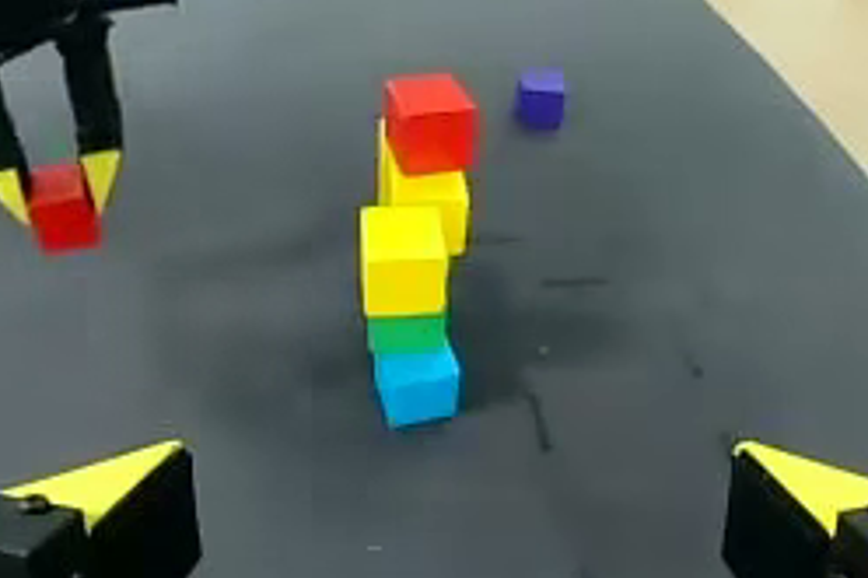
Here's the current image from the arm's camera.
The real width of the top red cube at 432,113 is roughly 3.6 centimetres.
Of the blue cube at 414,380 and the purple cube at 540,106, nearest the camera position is the blue cube.
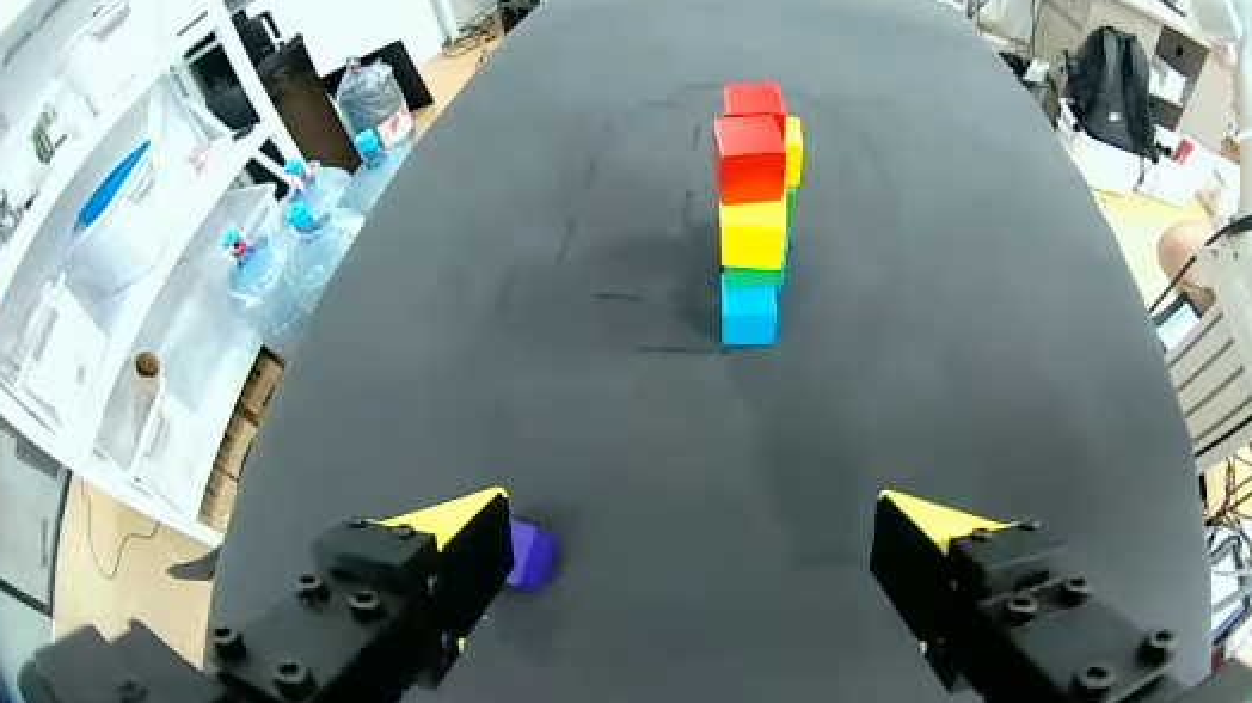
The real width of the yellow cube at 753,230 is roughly 3.0 centimetres.
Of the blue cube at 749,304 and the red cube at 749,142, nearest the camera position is the red cube.
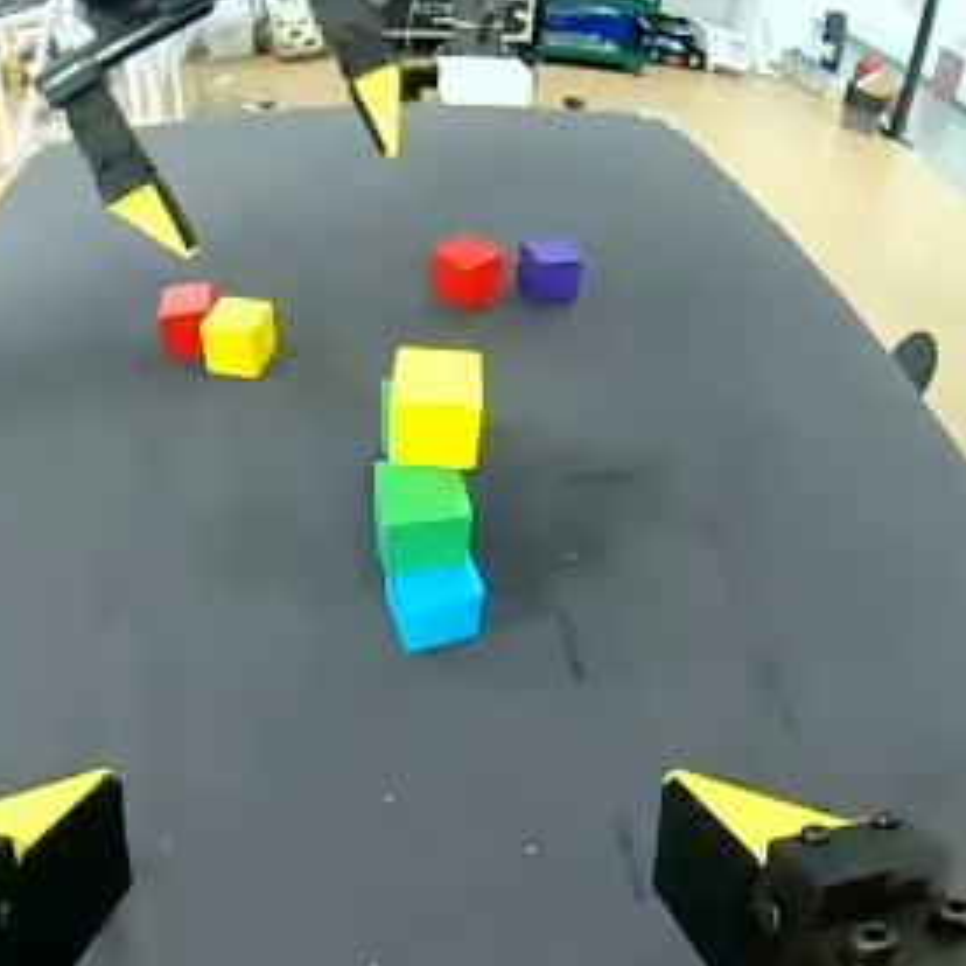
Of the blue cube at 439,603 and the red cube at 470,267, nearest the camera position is the blue cube.
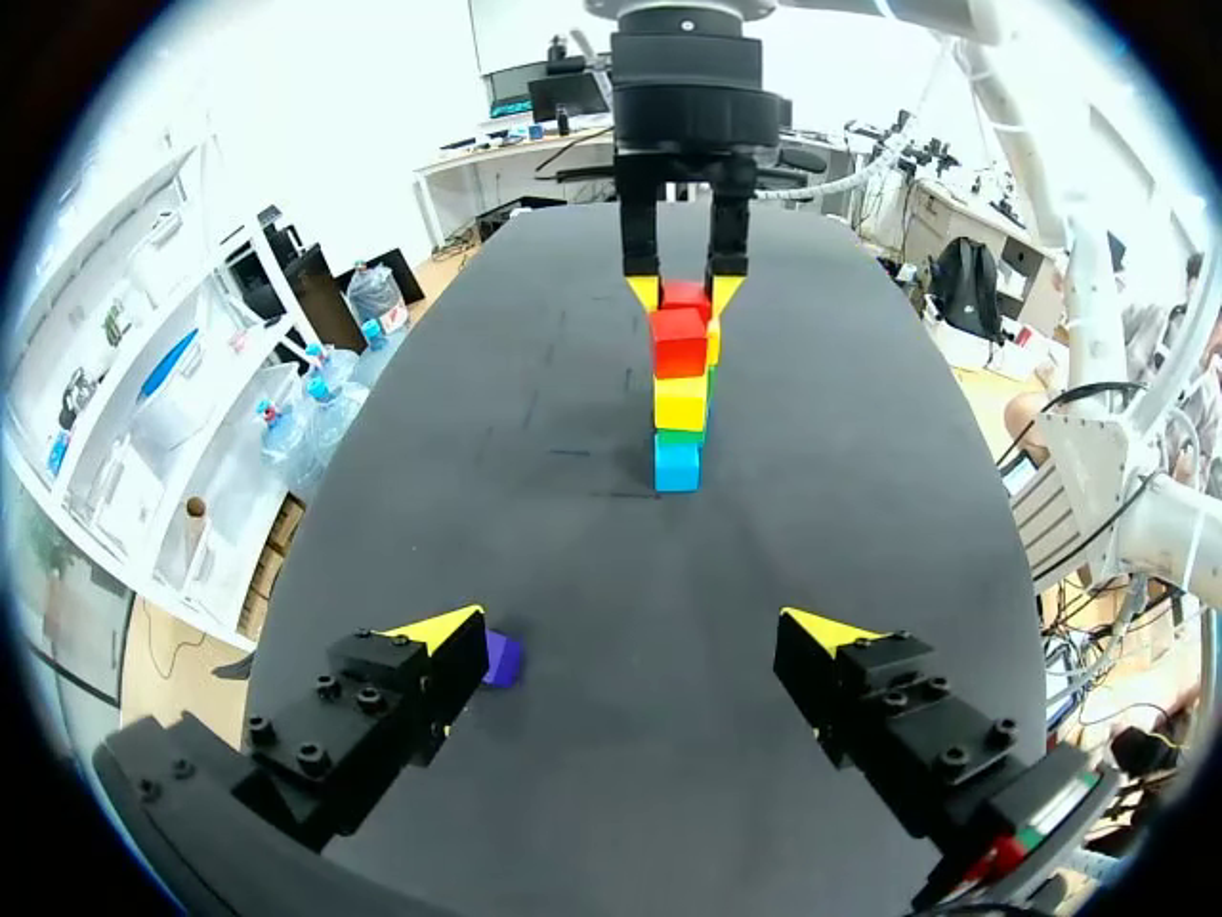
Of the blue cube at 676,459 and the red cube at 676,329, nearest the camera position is the red cube.
